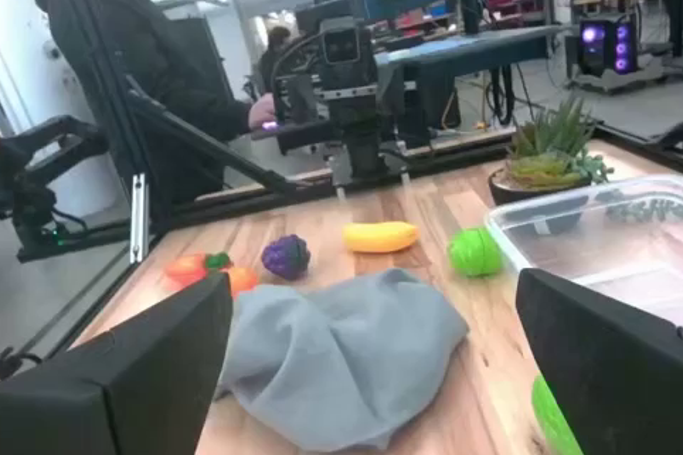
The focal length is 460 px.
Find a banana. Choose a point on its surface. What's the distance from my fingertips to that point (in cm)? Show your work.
Where the fingertips would meet: pixel (376, 286), depth ≈ 10.9 cm
Banana: pixel (369, 238), depth ≈ 52.9 cm
Forward = object depth - fingertip depth = 52.9 - 10.9 = 42.0 cm
Right of the fingertips ≈ 3.2 cm
Down from the fingertips ≈ 1.7 cm
Distance = √(forward² + right² + down²) = √(42.0² + 3.2² + 1.7²) = 42.2 cm
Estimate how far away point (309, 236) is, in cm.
63.4
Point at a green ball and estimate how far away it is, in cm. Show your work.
Position in the image: (476, 261)
Opposite edges: (470, 230), (478, 275)
Size in the image = √((478 - 470)² + (275 - 230)²) = 46 px
Actual size ≈ 4.2 cm
Depth = focal length × actual size / size in the image = 460 × 4.2 / 46 = 42.0 cm
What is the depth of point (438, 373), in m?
0.311
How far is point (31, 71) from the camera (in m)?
3.593
